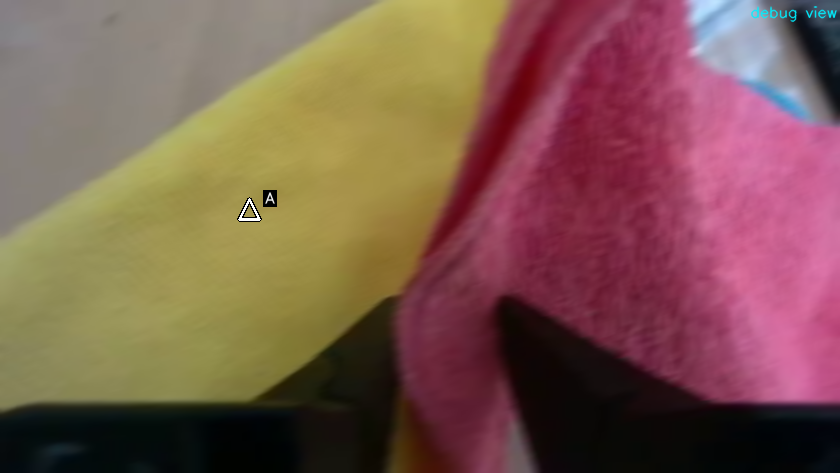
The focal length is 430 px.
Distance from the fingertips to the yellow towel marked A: 0.057 m.
